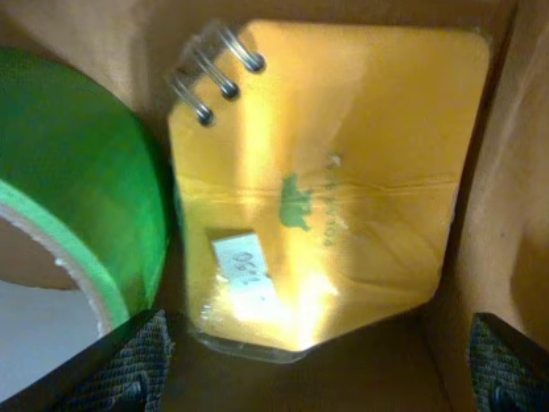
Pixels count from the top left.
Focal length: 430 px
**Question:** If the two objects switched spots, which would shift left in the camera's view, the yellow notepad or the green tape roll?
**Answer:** The yellow notepad.

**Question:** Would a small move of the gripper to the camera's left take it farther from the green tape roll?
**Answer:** No.

